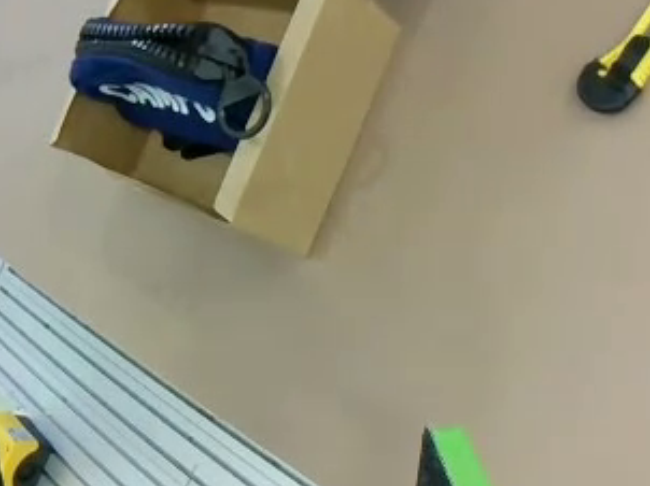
Q1. Is point x=145, y=317 at a shallower depth than the box at x=315, y=140? Reply YES or NO.
A1. NO

Q2. For this image, determine the depth of point x=420, y=413.
A2. 47.0 centimeters

Q3. Can you tell how far point x=556, y=420 is from the camera?
A3. 41.9 centimeters

Q4. Tell me the distance from the viewpoint to point x=476, y=377.
A4. 45.5 centimeters

Q5. Depth estimate for point x=212, y=61, please.
A5. 47.8 centimeters

Q6. what depth is point x=366, y=274 at
A6. 51.9 centimeters

